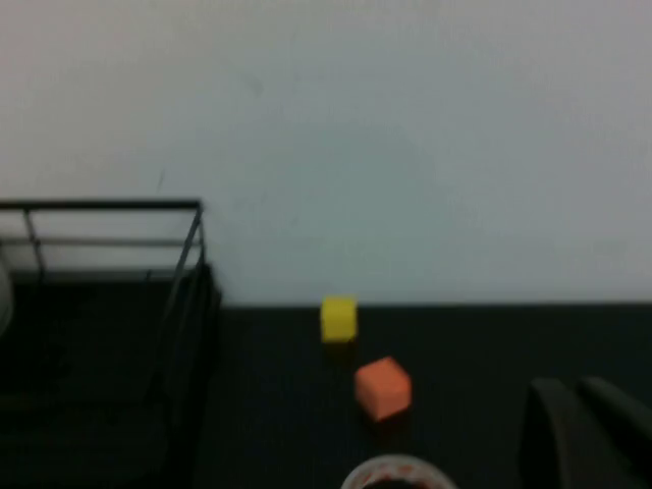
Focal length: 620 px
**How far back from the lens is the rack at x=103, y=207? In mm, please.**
654

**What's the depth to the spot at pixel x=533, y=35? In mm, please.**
557

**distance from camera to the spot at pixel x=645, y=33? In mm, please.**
556

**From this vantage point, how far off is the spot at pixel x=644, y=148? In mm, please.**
619

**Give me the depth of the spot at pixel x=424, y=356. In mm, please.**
632

